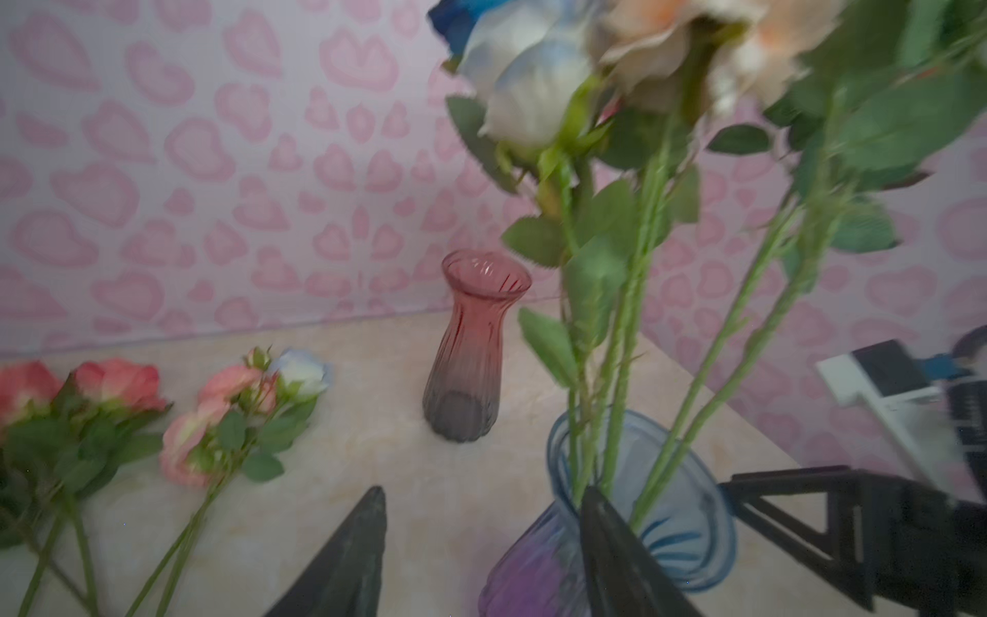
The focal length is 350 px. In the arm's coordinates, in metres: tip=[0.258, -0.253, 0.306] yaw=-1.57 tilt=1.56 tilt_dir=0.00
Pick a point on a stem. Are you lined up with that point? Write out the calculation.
Stem: at (70, 497)
Going straight down, the gripper lands: below the picture
Gap right in the picture ≈ -0.323 m
Gap up in the picture ≈ 0.146 m
Picture right, in the arm's axes = (cos(yaw), sin(yaw)) = (cos(-1.57), sin(-1.57)) = (0.001, -1.000)
Picture up, in the arm's axes = (-sin(yaw), cos(yaw)) = (1.000, 0.001)
Move = gap right × picture right + gap up × picture up = -0.323 × (0.001, -1.000) + 0.146 × (1.000, 0.001) = (0.146, 0.323) m
Target = tip + move = (0.258, -0.253) + (0.146, 0.323) = (0.404, 0.070) m
Length of the move = √(0.146² + 0.323²) = 0.354 m
Lined up (within 0.02 m)? 0.354 ≥ 0.02, so no
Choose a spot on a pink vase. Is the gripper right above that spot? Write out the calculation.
Pink vase: at (454, 386)
Going straight down, the gripper lands: below the picture
Gap right in the picture ≈ 0.006 m
Gap up in the picture ≈ 0.262 m
Picture right, in the arm's axes = (cos(yaw), sin(yaw)) = (cos(-1.57), sin(-1.57)) = (0.001, -1.000)
Picture up, in the arm's axes = (-sin(yaw), cos(yaw)) = (1.000, 0.001)
Move = gap right × picture right + gap up × picture up = 0.006 × (0.001, -1.000) + 0.262 × (1.000, 0.001) = (0.262, -0.006) m
Target = tip + move = (0.258, -0.253) + (0.262, -0.006) = (0.520, -0.259) m
Length of the move = √(0.262² + (-0.006)²) = 0.262 m
Lined up (within 0.02 m)? 0.262 ≥ 0.02, so no
